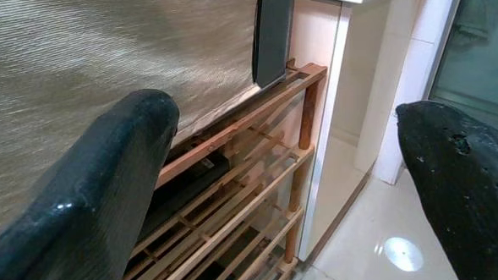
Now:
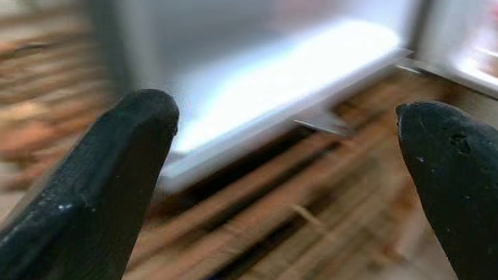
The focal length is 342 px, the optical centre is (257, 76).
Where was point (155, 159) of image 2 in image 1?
on the gripper
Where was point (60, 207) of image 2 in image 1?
on the gripper
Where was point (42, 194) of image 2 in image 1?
on the gripper
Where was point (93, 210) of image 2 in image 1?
on the gripper
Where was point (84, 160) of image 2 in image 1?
on the gripper
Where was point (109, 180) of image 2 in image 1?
on the gripper
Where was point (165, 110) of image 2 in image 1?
on the gripper
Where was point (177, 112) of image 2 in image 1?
on the gripper
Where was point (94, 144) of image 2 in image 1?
on the gripper
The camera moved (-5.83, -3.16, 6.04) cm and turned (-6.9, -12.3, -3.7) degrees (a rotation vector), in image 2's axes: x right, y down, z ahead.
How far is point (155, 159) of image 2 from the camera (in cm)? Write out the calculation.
Match in image 1: it moves with the camera, so can't triangulate
Depth: about 8.8 cm
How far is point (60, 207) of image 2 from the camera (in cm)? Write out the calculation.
Match in image 1: it moves with the camera, so can't triangulate
Depth: about 5.6 cm
